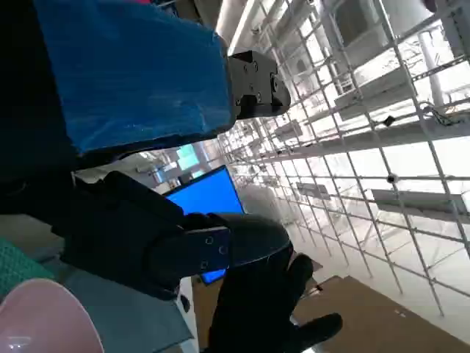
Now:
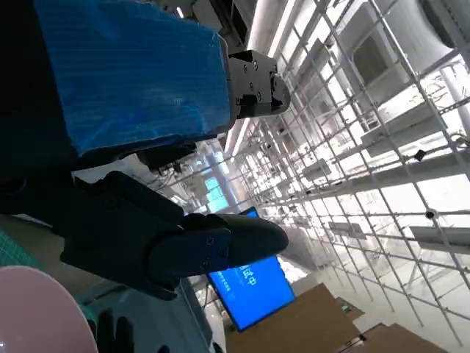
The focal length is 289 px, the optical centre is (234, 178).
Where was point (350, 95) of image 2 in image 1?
[328, 55]
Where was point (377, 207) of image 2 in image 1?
[343, 170]
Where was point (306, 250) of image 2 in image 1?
[273, 208]
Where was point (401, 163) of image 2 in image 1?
[370, 128]
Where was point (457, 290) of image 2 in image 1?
[405, 247]
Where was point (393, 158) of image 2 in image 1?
[364, 123]
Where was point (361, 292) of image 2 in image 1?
[321, 248]
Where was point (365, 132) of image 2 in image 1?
[339, 95]
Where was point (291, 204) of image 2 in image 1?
[262, 164]
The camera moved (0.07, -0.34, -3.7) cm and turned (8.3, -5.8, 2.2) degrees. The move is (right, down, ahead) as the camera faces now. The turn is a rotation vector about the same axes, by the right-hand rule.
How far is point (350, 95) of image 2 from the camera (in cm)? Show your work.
Match in image 1: (328, 55)
Lens distortion: small
Without the rotation = (328, 55) rotated by (-8.3, 5.8, -2.2) degrees = (352, 94)
Disparity in x = 352 - 350 = 2 px, too small to triangulate
Estimated depth ≈ 355.9 cm
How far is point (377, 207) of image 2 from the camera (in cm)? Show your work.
Match in image 1: (343, 170)
Lens distortion: small
Without the rotation = (343, 170) rotated by (-8.3, 5.8, -2.2) degrees = (379, 208)
Disparity in x = 379 - 377 = 2 px, too small to triangulate
Estimated depth ≈ 407.5 cm
